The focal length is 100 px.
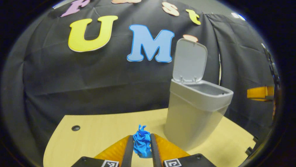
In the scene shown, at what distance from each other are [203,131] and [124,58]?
643 millimetres

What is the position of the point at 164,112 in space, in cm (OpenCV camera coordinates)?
(11.8, 22.9, 63.0)

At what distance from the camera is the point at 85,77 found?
20.93 inches

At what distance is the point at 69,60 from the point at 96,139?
59.3 centimetres

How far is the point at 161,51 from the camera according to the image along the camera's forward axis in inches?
28.11

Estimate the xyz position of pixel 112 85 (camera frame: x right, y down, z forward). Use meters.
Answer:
(-0.246, 0.014, 0.618)

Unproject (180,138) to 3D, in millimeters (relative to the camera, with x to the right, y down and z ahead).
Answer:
(134, 235, 290)

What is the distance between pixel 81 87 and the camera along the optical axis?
1.720ft

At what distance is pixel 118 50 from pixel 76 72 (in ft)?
1.11

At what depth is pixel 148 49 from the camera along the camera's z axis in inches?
26.43

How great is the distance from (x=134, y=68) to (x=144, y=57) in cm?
12.8

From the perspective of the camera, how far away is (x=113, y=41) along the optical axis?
1.877 feet

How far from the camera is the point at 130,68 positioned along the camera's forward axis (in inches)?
25.61

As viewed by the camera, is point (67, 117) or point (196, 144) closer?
point (196, 144)

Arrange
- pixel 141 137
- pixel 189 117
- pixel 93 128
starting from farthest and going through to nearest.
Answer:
pixel 93 128, pixel 189 117, pixel 141 137

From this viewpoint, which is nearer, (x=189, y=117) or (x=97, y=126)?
(x=189, y=117)

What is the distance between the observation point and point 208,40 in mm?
797

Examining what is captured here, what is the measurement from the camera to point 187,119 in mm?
267

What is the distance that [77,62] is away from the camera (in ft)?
1.61

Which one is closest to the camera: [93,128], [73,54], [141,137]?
[141,137]

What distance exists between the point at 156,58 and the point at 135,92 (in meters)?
0.34

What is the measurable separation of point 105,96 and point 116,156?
604 mm
